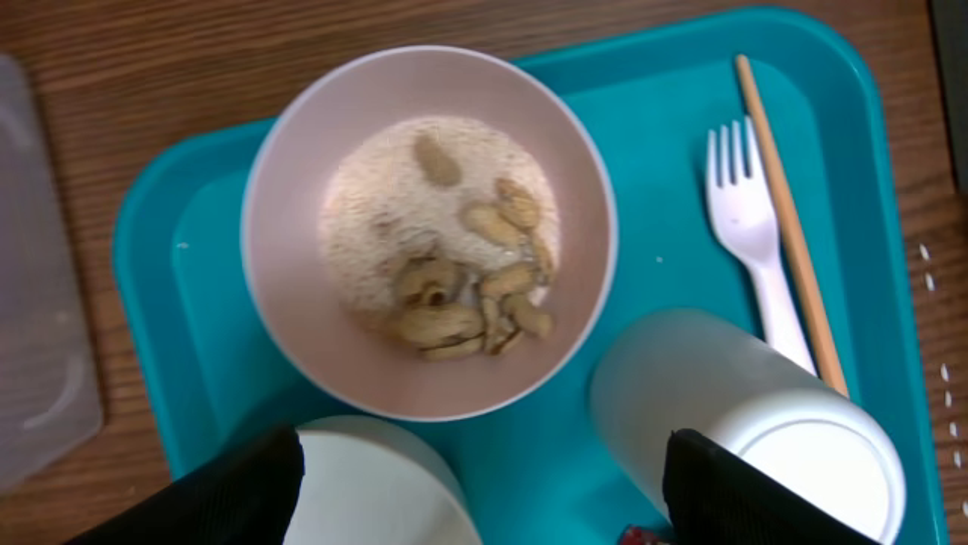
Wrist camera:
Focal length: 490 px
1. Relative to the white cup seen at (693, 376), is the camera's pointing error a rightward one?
no
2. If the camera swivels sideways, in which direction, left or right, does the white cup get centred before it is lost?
right
